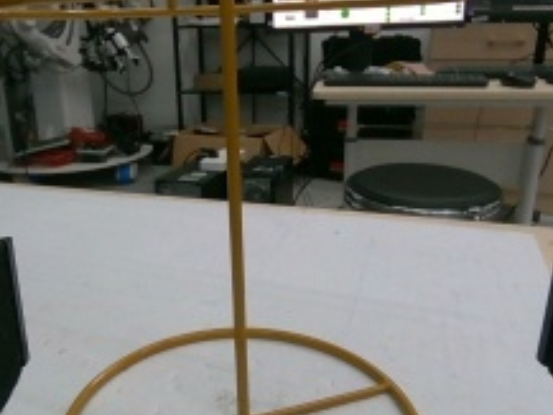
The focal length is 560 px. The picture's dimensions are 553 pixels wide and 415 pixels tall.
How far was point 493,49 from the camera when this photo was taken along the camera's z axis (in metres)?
2.405

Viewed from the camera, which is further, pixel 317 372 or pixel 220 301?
pixel 220 301

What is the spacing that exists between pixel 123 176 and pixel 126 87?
31.13 inches

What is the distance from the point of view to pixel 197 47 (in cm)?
350.0

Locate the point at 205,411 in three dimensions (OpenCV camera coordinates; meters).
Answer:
(-0.033, 0.095, 0.251)

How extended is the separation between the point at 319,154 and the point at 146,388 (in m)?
2.818

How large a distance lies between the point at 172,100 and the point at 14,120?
38.75 inches

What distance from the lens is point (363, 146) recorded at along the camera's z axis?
1928 millimetres

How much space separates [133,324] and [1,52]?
3.063 metres

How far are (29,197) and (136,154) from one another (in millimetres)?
2653

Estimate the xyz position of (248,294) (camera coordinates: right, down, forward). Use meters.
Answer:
(-0.020, 0.058, 0.371)

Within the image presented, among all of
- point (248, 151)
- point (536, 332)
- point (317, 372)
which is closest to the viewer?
point (317, 372)

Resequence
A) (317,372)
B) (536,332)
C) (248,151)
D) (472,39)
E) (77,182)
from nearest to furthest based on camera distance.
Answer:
(317,372), (536,332), (472,39), (248,151), (77,182)

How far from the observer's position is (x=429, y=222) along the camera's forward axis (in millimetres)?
509

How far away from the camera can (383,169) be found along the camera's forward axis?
132.6cm

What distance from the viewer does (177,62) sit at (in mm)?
3229

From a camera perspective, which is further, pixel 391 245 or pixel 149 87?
pixel 149 87

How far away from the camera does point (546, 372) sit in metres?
0.290

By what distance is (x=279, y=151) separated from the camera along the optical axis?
2.827 metres

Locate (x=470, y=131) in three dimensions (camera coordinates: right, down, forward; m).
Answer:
(0.818, -0.323, 2.468)

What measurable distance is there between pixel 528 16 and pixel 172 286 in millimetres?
1693

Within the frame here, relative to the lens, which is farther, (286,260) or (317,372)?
(286,260)

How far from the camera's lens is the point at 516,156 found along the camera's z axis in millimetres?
1905
